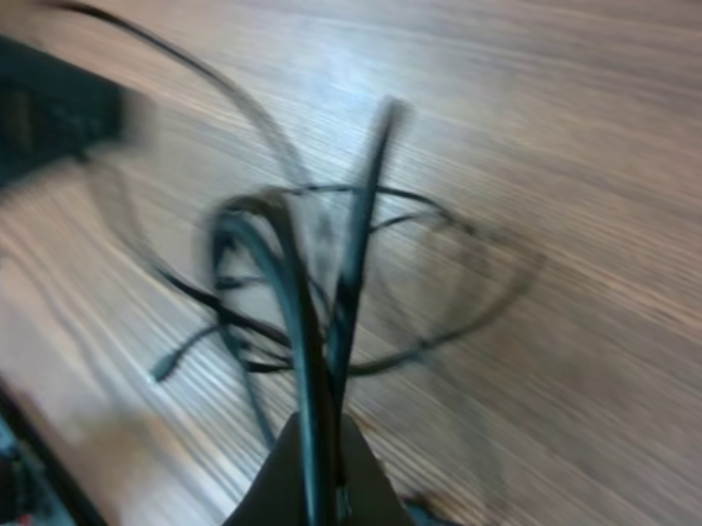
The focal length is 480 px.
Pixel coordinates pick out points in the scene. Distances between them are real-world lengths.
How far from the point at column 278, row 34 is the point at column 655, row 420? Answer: Straight line: 35.3 cm.
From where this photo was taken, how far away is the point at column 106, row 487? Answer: The point at column 106, row 487 sits about 40.4 cm away.
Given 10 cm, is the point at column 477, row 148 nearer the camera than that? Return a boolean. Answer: False
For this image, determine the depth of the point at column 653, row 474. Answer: The point at column 653, row 474 sits about 23.3 cm away.
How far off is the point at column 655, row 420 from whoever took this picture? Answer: Around 23.5 cm.
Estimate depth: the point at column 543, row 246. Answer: Depth: 26.6 cm.
